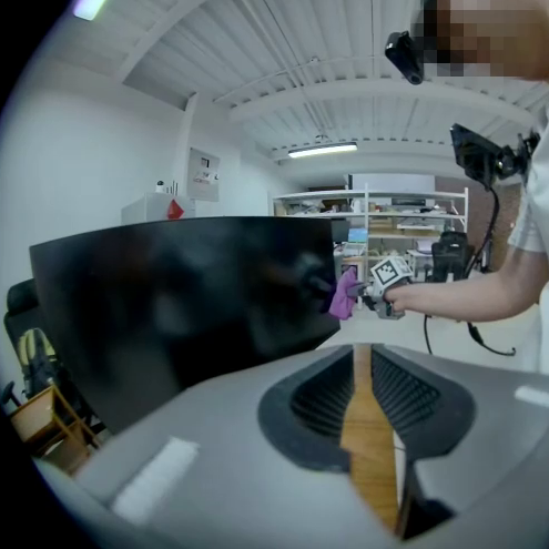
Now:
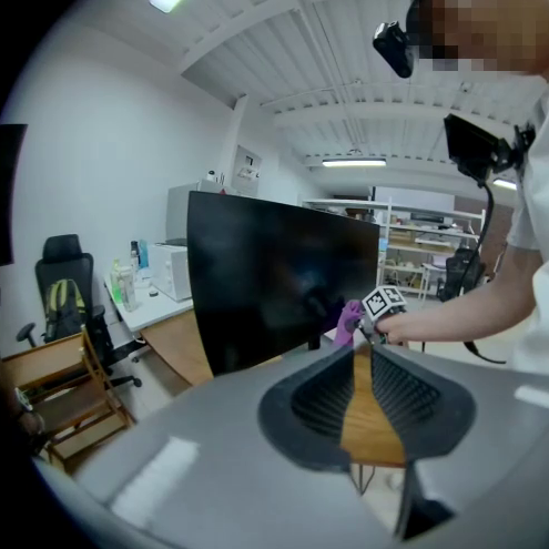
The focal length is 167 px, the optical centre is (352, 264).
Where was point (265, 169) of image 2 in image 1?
[225, 169]
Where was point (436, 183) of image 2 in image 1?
[413, 164]
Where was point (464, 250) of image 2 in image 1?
[449, 232]
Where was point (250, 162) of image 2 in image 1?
[206, 164]
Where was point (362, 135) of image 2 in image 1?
[328, 120]
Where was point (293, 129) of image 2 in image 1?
[253, 122]
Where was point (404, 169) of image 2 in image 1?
[378, 152]
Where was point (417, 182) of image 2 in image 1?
[393, 165]
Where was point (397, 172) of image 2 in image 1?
[371, 156]
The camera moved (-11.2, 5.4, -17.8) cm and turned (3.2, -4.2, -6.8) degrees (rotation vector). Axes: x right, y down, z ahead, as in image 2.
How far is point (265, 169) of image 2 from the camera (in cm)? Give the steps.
Match in image 1: (225, 169)
Lens distortion: too large to triangulate
Depth by eye ≈ 198.9 cm
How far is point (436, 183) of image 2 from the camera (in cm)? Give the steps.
Match in image 1: (413, 164)
Lens distortion: too large to triangulate
Depth by eye ≈ 307.3 cm
